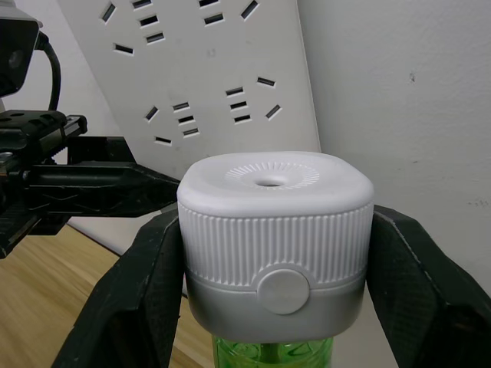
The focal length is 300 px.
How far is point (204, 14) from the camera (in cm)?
11.0
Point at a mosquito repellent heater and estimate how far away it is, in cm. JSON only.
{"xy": [275, 245], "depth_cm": 7.0}
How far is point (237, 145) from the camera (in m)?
0.137
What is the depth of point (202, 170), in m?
0.096
